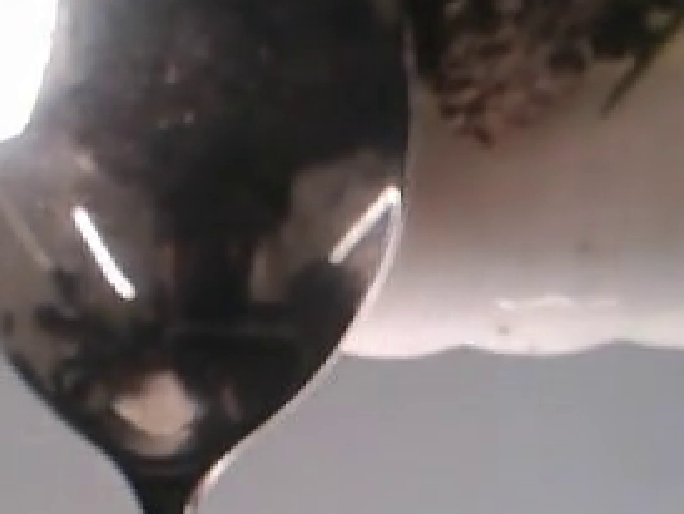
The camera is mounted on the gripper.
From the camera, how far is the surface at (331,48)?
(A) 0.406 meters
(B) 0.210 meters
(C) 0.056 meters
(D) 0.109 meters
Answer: D
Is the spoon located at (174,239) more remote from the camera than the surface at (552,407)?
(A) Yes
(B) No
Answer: B
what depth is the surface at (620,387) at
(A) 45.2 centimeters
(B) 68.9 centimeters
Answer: B
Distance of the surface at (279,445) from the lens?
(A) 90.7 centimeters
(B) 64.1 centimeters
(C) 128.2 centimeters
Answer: B
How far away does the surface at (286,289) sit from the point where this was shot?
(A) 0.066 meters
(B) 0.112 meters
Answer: B
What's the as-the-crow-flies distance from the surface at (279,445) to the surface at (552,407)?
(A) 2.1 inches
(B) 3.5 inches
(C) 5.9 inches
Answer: C
